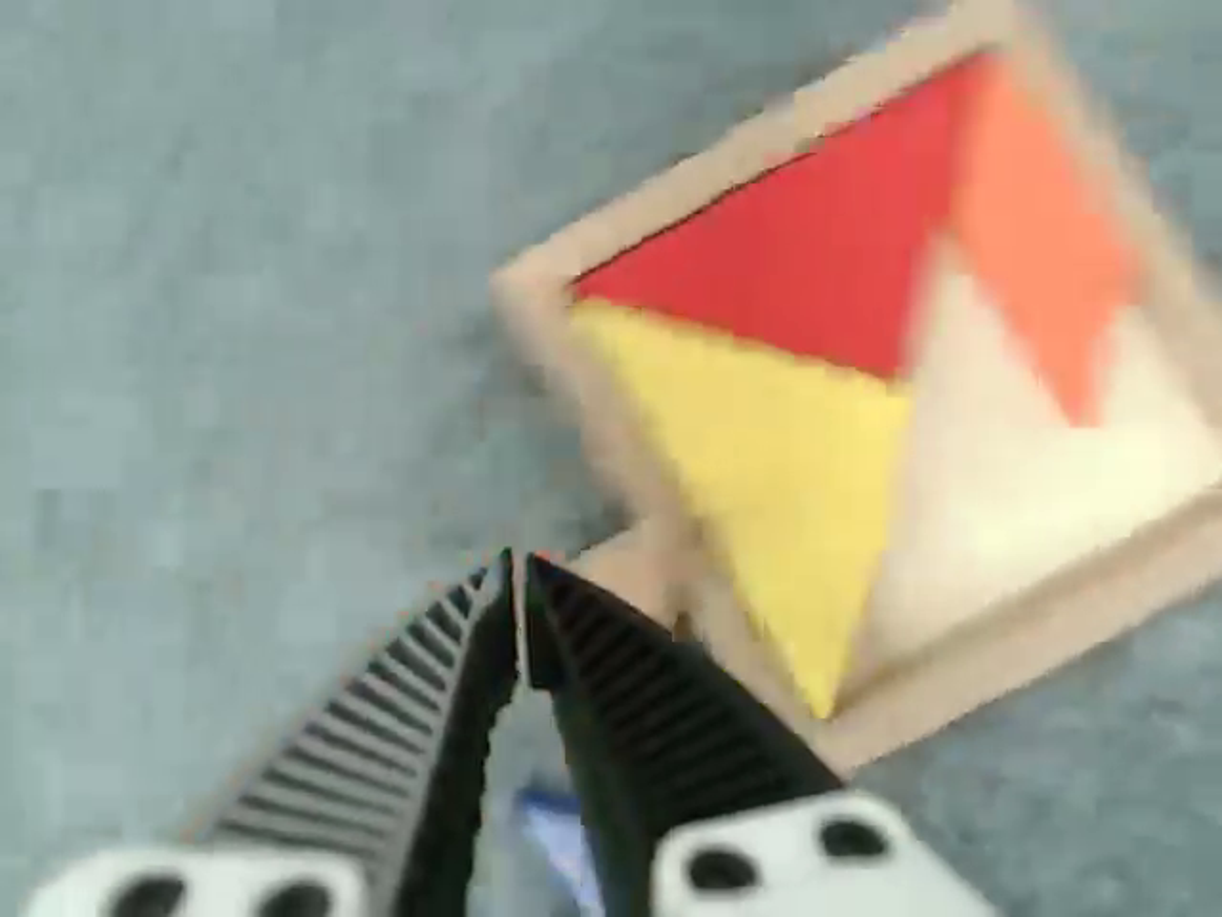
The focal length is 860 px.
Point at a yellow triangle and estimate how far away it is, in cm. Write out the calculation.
Position in the image: (778, 444)
Edges: (696, 513), (901, 388)
Apparent size = √((901 − 696)² + (513 − 388)²) = 240 px
Real size ≈ 4.7 cm
Depth = focal length × real size / apparent size = 860 × 4.7 / 240 = 16.8 cm
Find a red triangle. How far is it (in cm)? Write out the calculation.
Position in the image: (799, 262)
Edges: (773, 171), (890, 377)
Apparent size = √((890 − 773)² + (377 − 171)²) = 237 px
Real size ≈ 4.7 cm
Depth = focal length × real size / apparent size = 860 × 4.7 / 237 = 17.1 cm
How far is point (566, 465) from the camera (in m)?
0.179
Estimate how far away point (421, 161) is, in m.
0.184
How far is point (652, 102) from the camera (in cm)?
18.3
